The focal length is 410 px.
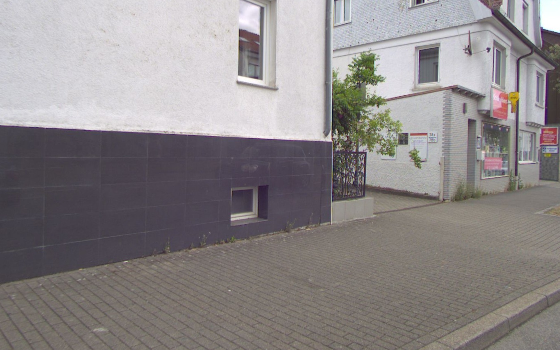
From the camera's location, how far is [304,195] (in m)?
7.35

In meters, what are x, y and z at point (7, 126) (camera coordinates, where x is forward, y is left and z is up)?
(3.72, 2.65, 0.45)

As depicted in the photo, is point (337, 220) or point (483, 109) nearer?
point (337, 220)

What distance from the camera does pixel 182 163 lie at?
531 centimetres

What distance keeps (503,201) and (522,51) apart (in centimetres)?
893

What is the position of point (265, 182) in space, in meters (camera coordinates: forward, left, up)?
(6.55, 0.24, -0.11)

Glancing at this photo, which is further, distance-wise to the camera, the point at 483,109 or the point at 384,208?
the point at 483,109

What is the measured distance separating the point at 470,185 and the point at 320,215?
8.59m

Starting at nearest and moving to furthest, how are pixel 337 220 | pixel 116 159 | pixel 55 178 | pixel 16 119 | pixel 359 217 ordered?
1. pixel 16 119
2. pixel 55 178
3. pixel 116 159
4. pixel 337 220
5. pixel 359 217

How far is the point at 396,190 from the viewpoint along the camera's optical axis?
1434 cm

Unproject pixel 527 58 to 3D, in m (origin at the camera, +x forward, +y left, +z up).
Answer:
(19.67, -11.35, 5.20)

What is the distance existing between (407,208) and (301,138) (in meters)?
4.92

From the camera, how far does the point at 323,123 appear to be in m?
7.75

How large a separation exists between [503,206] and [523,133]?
883cm

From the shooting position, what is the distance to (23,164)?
3850mm

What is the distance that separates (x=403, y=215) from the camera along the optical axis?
952cm

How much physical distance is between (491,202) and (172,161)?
36.5ft

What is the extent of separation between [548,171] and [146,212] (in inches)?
1168

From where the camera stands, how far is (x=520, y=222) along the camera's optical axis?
950 cm

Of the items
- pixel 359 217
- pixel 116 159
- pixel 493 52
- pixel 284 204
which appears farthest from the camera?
pixel 493 52

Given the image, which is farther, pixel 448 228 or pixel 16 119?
pixel 448 228

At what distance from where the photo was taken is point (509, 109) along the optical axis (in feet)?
54.5

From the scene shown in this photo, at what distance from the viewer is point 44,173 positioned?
13.1ft
